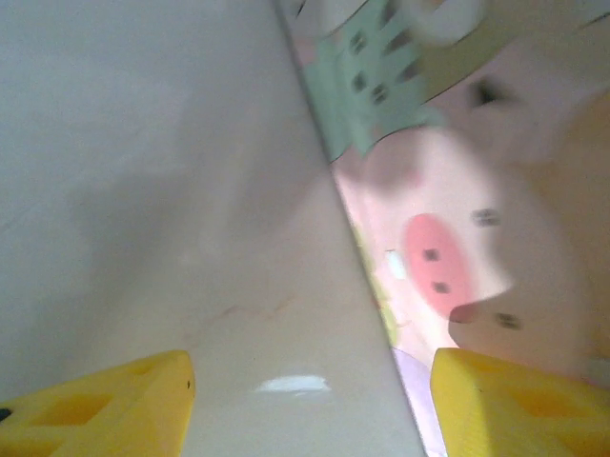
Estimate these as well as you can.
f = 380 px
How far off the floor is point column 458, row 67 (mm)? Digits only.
50

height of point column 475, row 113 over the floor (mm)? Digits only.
52

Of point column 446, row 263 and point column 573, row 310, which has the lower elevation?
point column 446, row 263

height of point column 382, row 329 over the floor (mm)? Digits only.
0

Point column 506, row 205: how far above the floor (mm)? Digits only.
56

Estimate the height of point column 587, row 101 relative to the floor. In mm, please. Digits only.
72

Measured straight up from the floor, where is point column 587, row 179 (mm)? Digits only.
70

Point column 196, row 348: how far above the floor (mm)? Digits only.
0

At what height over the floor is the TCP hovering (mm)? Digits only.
23

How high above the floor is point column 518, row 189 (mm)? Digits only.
59

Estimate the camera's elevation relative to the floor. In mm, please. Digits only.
107

